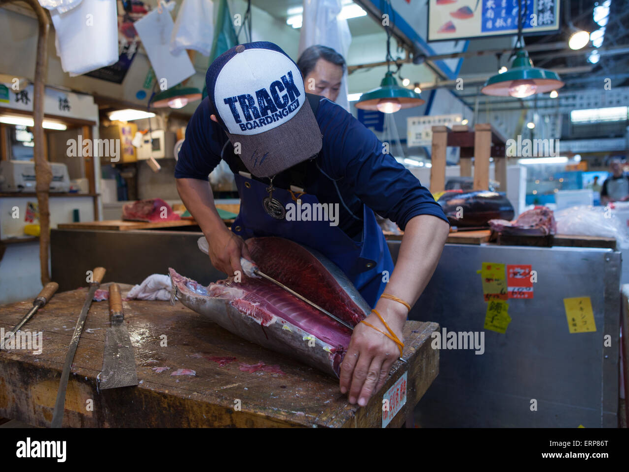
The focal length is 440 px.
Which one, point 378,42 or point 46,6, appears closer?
point 46,6

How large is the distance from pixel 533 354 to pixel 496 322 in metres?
0.24

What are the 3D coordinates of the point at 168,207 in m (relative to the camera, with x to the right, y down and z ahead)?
(-1.42, -0.28, 4.23)

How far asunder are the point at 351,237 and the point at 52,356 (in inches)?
42.3

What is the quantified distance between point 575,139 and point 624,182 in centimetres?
1505

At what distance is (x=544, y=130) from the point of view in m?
17.3

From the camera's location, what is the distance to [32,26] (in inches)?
223

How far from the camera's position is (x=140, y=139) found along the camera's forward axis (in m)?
8.13

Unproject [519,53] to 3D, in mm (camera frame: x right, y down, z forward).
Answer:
(1894, -1686, 4037)

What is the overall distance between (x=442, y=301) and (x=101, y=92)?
632 centimetres

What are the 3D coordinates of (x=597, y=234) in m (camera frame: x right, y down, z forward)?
(1.78, -0.01, 2.75)

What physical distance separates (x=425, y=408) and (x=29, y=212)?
5386 millimetres

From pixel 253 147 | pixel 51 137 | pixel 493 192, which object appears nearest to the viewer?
pixel 253 147

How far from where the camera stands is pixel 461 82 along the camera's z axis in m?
5.33

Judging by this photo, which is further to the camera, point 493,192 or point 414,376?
point 493,192

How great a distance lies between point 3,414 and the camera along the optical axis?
54.1 inches

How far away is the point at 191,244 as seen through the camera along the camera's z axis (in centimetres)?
318

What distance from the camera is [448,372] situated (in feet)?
8.74

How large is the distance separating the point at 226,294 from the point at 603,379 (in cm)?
206

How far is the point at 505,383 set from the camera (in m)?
2.50

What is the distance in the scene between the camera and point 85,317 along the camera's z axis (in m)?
1.67

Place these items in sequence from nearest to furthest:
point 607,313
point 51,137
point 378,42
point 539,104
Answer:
1. point 607,313
2. point 51,137
3. point 378,42
4. point 539,104

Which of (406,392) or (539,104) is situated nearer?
(406,392)
